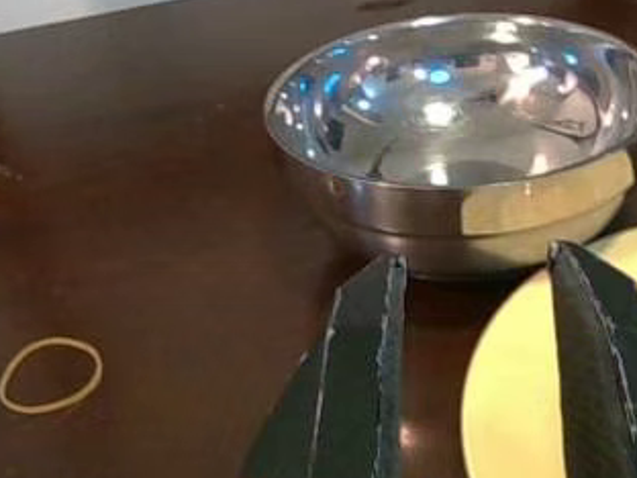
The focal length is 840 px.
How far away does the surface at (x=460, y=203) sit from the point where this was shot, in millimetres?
Roughly 290 mm from the viewpoint.
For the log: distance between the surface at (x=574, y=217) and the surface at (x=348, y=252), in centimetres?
Somewhere around 10.8 cm.
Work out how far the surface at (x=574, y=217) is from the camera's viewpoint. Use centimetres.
About 29.8 cm from the camera.
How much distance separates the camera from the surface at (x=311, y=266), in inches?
About 14.4 in from the camera.
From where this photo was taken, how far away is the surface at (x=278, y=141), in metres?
It's about 0.335 m away.
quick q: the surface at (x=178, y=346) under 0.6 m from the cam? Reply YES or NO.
YES.
